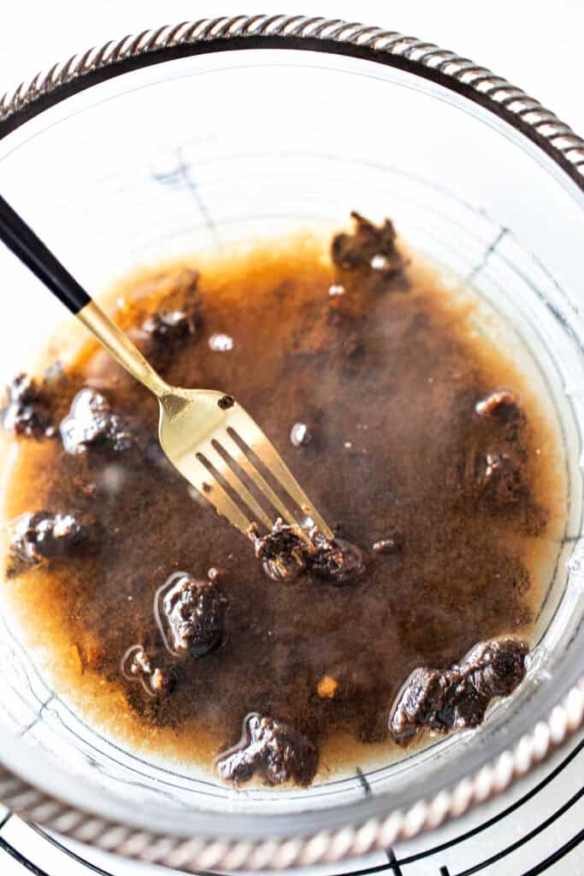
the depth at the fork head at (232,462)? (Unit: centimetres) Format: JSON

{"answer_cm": 36}

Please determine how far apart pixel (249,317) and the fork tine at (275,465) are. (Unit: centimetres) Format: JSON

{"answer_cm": 5}

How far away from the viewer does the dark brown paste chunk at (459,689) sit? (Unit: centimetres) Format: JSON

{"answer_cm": 35}

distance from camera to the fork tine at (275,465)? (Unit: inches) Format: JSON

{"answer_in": 14}

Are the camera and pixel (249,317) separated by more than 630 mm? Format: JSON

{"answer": false}

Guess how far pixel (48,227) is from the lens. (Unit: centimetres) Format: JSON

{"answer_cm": 40}

